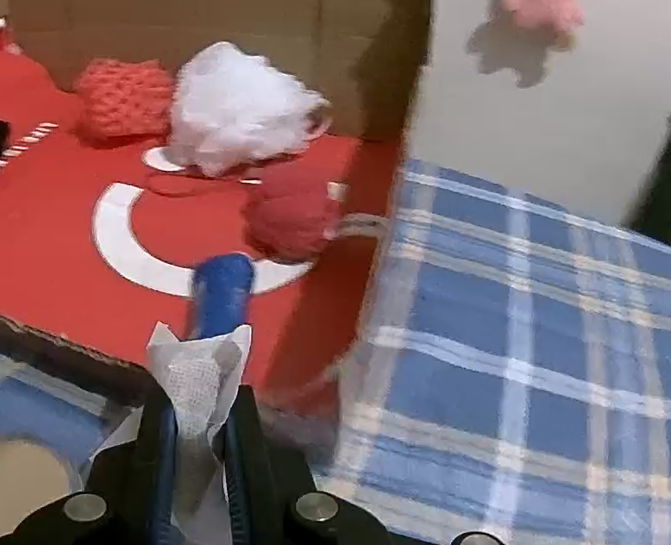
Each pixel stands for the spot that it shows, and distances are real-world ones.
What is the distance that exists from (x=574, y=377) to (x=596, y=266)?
10.2 centimetres

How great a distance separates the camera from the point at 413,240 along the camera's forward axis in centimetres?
31.2

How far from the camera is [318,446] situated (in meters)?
0.181

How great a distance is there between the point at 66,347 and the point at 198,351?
0.255ft

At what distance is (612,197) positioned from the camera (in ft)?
4.037

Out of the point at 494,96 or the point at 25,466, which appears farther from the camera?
the point at 494,96

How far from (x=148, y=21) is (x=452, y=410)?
34.1 centimetres

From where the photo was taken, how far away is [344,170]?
356 mm

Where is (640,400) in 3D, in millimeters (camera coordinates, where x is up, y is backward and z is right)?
(-64, -240, 164)

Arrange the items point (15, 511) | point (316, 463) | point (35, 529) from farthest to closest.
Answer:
point (316, 463) → point (15, 511) → point (35, 529)

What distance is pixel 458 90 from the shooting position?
118.3cm

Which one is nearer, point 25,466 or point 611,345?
point 25,466

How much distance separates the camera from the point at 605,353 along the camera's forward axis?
26.2 cm

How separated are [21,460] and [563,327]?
262 millimetres

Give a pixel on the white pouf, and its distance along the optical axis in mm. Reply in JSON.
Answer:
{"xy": [243, 106], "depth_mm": 303}

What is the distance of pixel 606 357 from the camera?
0.261 m

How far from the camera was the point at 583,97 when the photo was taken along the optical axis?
110.1cm

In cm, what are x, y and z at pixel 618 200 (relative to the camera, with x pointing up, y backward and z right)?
(17.5, -122.8, 74.5)
